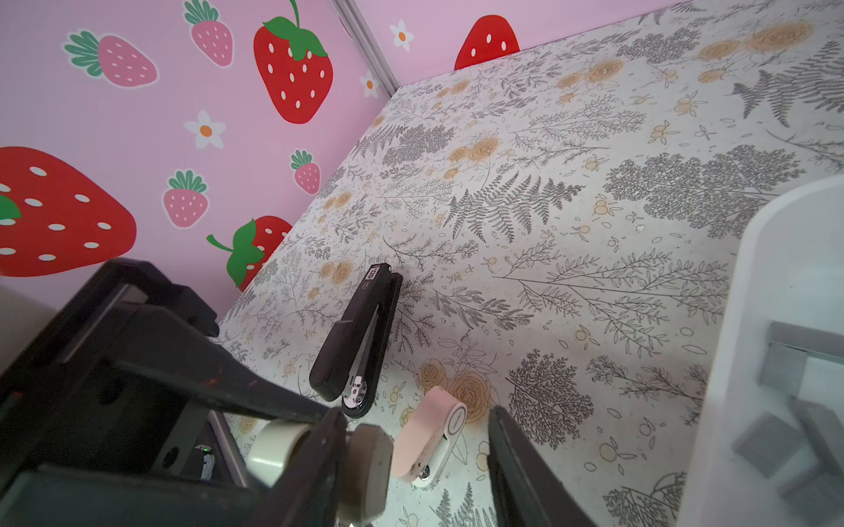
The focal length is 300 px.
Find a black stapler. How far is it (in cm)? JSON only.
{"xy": [350, 359], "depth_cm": 28.0}
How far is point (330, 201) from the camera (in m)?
0.59
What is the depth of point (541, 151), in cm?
36.2
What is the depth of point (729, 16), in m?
0.32
